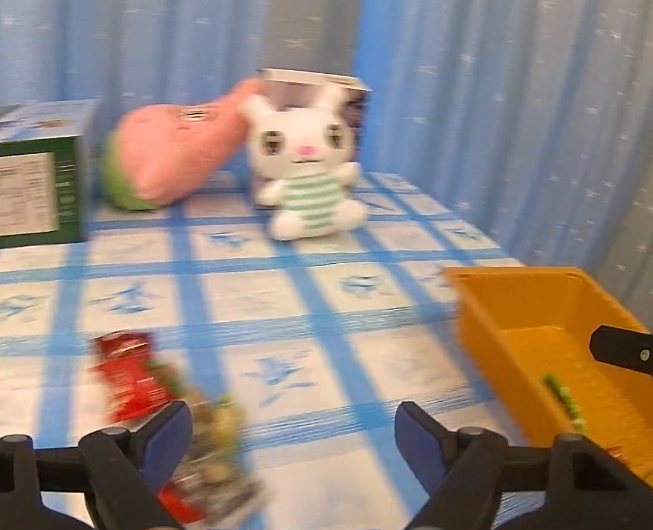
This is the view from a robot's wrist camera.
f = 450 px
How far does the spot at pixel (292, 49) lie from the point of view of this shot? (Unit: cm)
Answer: Roughly 69.7 centimeters.
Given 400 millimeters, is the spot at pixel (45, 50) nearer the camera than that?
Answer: no
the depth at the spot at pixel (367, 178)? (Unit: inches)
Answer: Estimated at 32.7 inches.
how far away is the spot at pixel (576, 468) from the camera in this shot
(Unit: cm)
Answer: 8.0 centimeters or so.
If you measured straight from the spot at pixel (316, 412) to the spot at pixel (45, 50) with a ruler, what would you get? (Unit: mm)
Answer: Somewhere around 785 millimeters.
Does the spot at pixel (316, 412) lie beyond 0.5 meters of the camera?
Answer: no
